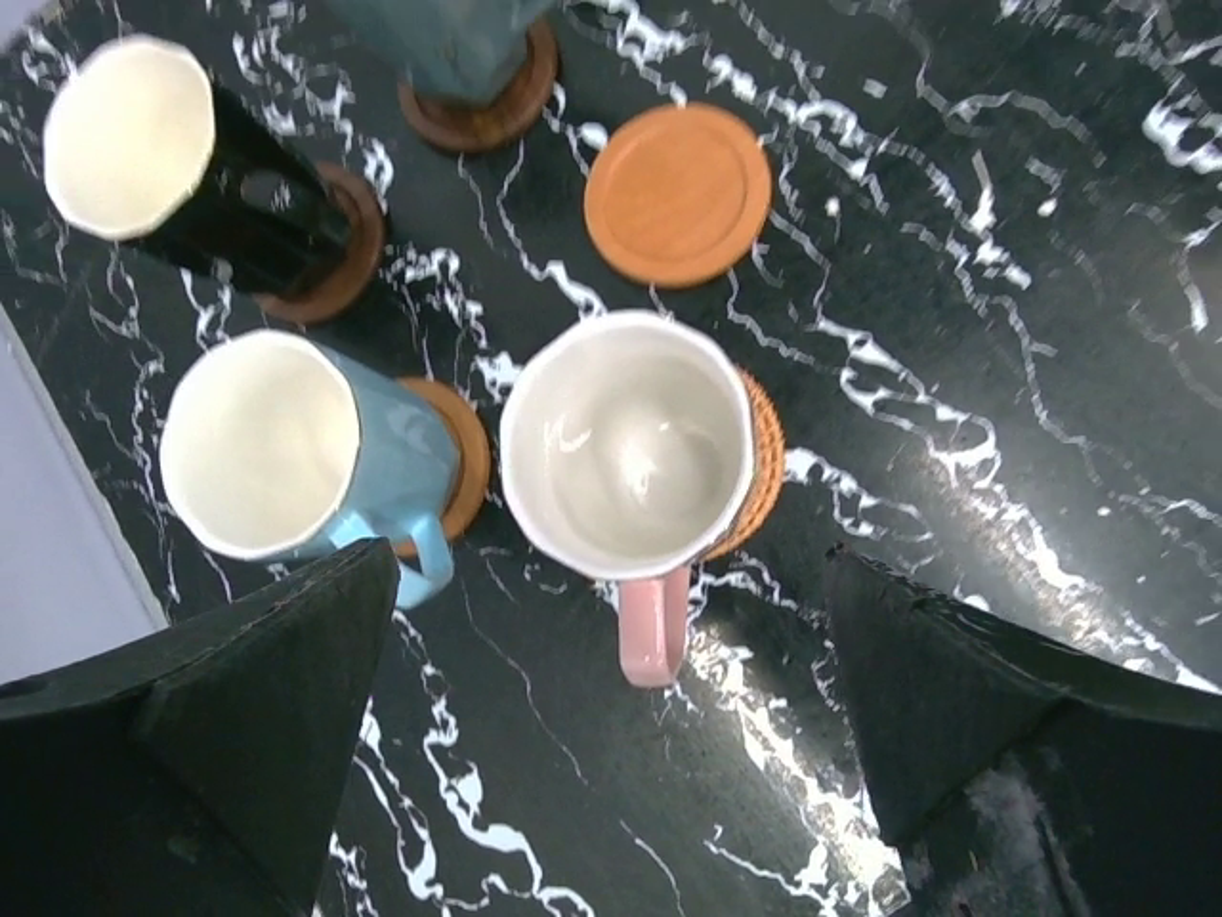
> Compared to the light-blue cup seen at (298, 453), is the coaster seen at (680, 180) more to the left or to the right in this photo?
Right
> Is the coaster seen at (680, 180) wider than what fits between fingers that open to 200 millimeters?
Nope
> Hey, in this wrist-cam shot, is the coaster seen at (680, 180) down or up from the light-blue cup seen at (298, 453)?
Up
